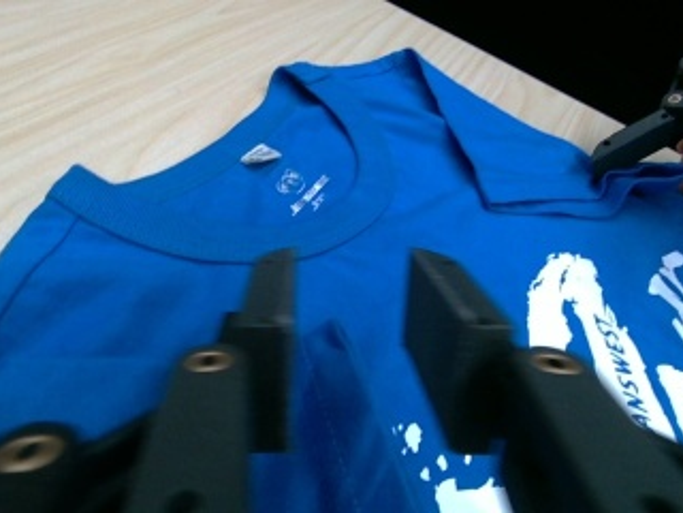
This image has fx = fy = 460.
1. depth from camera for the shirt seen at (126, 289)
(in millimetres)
137 millimetres
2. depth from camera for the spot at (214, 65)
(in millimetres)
233 millimetres
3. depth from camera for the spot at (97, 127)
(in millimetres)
181 millimetres
